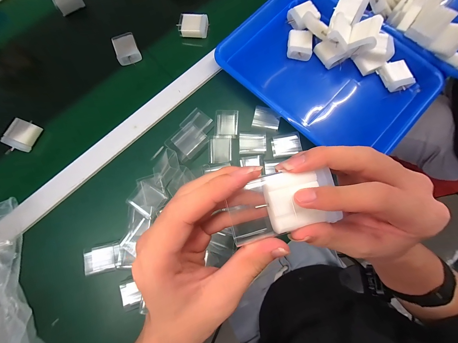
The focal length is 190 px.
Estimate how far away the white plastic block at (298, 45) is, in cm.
35.4
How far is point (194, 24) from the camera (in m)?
0.37
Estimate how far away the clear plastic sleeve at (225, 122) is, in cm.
32.9
